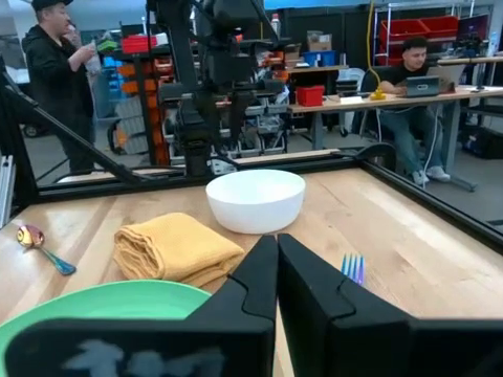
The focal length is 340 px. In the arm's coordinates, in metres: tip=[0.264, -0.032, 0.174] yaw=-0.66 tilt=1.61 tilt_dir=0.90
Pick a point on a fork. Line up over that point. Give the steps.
Fork: at (352, 261)
Where the gripper would land: below the image
Error right in the image ≈ 0.109 m
Error up in the image ≈ 0.254 m
Image right, in the arm's axes = (cos(yaw), sin(yaw)) = (cos(-0.66), sin(-0.66)) = (0.790, -0.613)
Image up, in the arm's axes = (-sin(yaw), cos(yaw)) = (0.613, 0.790)
Move = error right × image right + error up × image up = 0.109 × (0.790, -0.613) + 0.254 × (0.613, 0.790) = (0.242, 0.134) m
Goal = tip + move = (0.264, -0.032) + (0.242, 0.134) = (0.506, 0.102) m
Distance to move = √(0.242² + 0.134²) = 0.277 m
Already lined up (within 0.02 m)? 0.277 ≥ 0.02, so no
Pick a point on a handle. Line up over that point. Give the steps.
Handle: at (66, 268)
Where the gripper would land: below the image
Error right in the image ≈ -0.261 m
Error up in the image ≈ 0.297 m
Image right, in the arm's axes = (cos(yaw), sin(yaw)) = (cos(-0.66), sin(-0.66)) = (0.790, -0.613)
Image up, in the arm's axes = (-sin(yaw), cos(yaw)) = (0.613, 0.790)
Move = error right × image right + error up × image up = -0.261 × (0.790, -0.613) + 0.297 × (0.613, 0.790) = (-0.024, 0.395) m
Goal = tip + move = (0.264, -0.032) + (-0.024, 0.395) = (0.240, 0.363) m
Distance to move = √((-0.024)² + 0.395²) = 0.396 m
Already lined up (within 0.02 m)? 0.396 ≥ 0.02, so no
